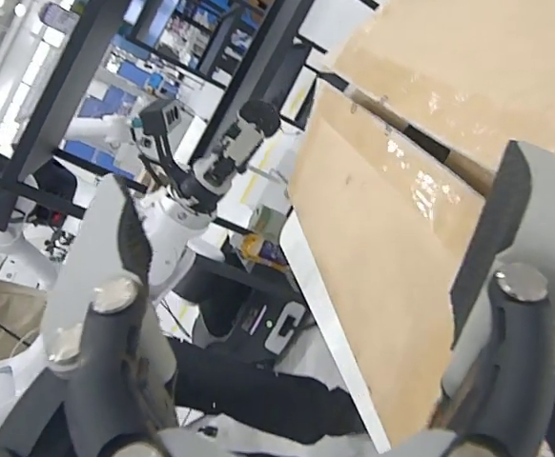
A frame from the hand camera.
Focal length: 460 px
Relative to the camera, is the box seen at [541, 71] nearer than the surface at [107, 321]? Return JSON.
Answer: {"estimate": false}
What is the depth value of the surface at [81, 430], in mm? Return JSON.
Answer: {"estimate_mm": 73}
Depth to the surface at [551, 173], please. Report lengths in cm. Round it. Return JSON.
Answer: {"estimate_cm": 9}
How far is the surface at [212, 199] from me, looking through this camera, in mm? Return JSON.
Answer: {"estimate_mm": 596}
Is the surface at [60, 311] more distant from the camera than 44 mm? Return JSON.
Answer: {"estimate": true}
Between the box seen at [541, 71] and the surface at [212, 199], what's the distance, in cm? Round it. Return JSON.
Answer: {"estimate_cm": 45}
